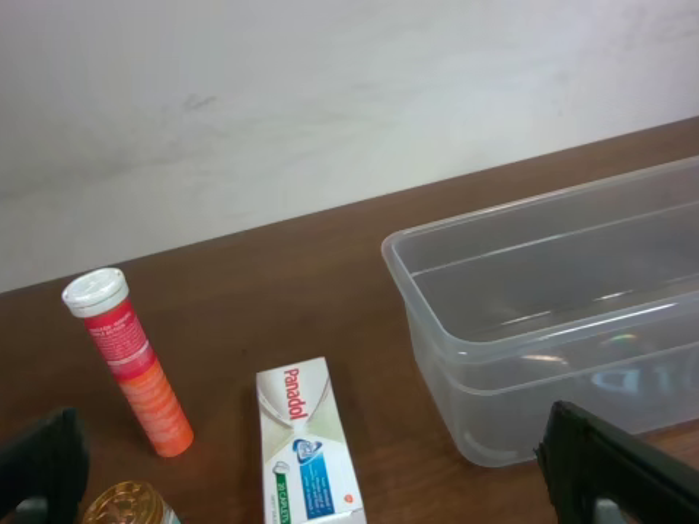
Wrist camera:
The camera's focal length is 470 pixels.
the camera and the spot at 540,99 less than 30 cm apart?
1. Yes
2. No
2.

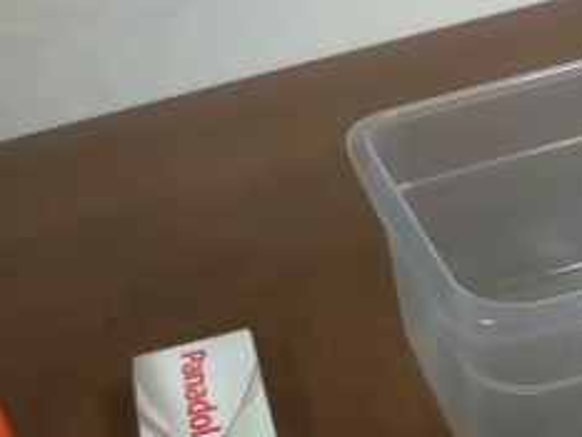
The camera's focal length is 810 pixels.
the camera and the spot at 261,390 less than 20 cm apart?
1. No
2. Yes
1.

